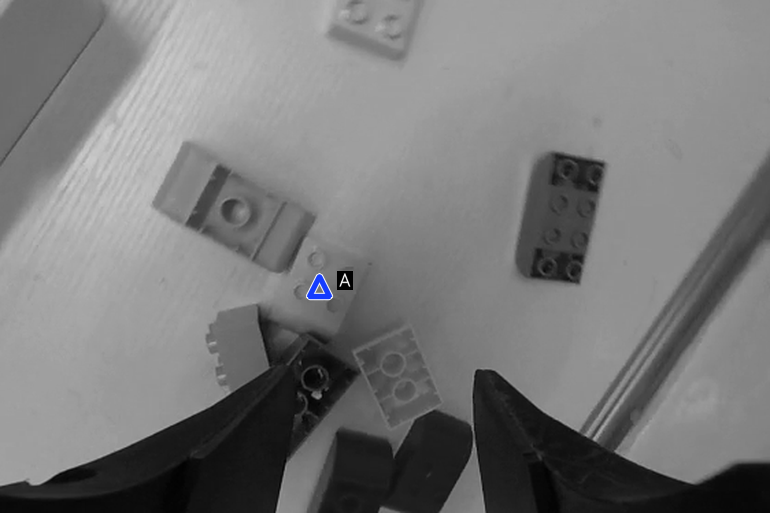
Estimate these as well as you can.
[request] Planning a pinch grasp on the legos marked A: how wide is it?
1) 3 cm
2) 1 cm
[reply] 1
